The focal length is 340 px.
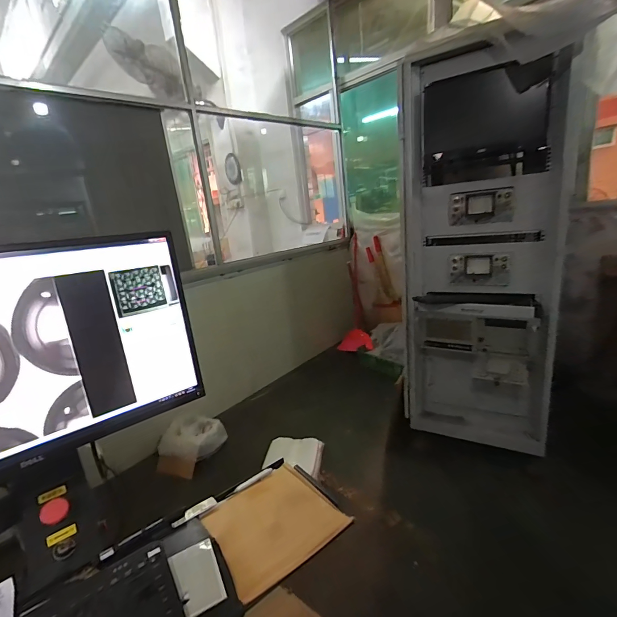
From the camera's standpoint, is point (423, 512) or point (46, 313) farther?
point (423, 512)

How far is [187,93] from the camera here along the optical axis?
1912 mm

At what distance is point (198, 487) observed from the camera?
1943mm

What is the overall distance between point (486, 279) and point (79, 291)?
5.198 ft

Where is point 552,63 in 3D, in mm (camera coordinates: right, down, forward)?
(756, -758, 1060)

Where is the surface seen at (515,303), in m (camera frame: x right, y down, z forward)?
(0.803, -0.021, 1.328)

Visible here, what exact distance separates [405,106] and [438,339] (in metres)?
1.059

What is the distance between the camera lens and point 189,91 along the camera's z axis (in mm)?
1888

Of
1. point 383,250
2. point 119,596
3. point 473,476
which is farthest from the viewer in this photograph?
point 383,250

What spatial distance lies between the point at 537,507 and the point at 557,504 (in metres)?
0.091

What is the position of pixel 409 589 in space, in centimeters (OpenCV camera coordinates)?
(37.6, 104.2, 126.9)

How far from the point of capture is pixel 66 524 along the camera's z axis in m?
0.580

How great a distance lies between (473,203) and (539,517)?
144.1 centimetres

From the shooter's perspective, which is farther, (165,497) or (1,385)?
(165,497)

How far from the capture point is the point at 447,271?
171.4cm

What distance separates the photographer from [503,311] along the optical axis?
1.390 metres

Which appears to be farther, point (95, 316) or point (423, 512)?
point (423, 512)

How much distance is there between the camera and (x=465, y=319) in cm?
158.1

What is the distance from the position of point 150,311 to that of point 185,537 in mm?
387

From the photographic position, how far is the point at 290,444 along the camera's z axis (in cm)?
162.6

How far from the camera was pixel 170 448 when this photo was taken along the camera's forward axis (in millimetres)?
1940

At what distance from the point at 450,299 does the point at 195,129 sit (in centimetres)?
166.9

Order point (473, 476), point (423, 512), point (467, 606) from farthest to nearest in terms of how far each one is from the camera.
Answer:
point (423, 512) → point (473, 476) → point (467, 606)
